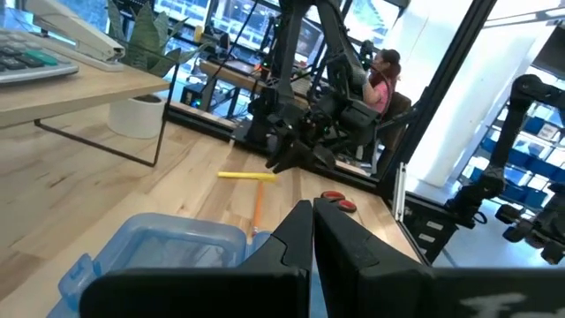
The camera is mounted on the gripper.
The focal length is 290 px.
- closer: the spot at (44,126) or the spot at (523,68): spot at (44,126)
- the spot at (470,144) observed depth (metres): 3.63
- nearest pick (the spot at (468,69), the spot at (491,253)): spot at (491,253)
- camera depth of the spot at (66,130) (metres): 0.48
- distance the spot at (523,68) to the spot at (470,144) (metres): 1.02
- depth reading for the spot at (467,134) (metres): 3.62
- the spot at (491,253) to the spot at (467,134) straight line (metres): 1.53
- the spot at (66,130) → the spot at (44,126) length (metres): 0.03
